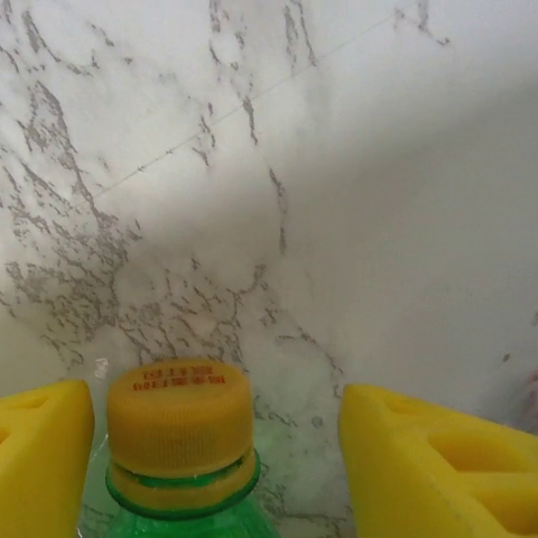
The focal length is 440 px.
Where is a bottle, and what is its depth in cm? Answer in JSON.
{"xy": [184, 470], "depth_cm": 7.9}
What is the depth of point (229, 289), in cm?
10.2
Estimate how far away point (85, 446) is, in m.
0.092
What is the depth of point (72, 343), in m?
0.097
